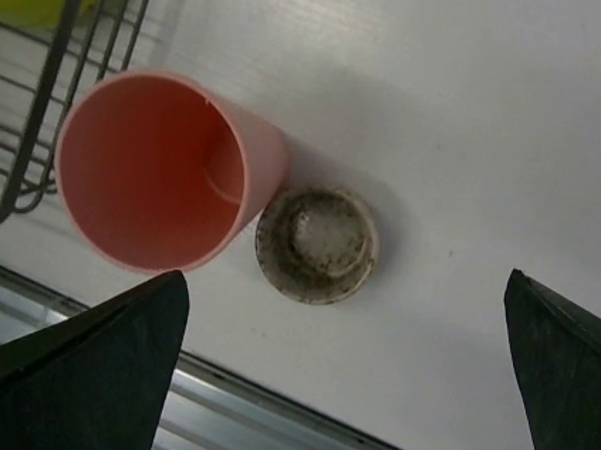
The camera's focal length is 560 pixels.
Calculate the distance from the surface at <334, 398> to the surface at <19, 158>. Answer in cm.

24 cm.

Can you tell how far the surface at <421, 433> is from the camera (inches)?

15 in.

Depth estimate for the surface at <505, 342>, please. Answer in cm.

35 cm.

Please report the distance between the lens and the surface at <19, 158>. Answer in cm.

27 cm.

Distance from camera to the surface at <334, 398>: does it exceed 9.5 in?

Yes.

